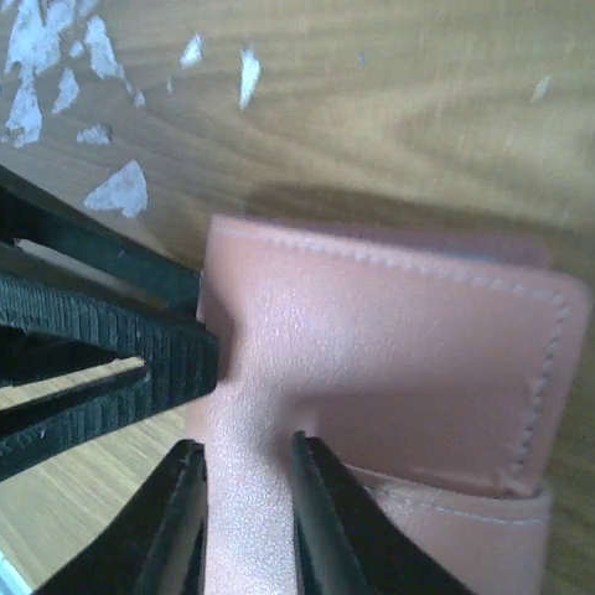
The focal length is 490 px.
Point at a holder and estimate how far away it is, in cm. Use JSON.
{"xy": [407, 360], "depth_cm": 8.4}
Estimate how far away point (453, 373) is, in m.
0.081
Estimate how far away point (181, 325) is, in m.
0.101
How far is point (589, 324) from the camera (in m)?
0.086
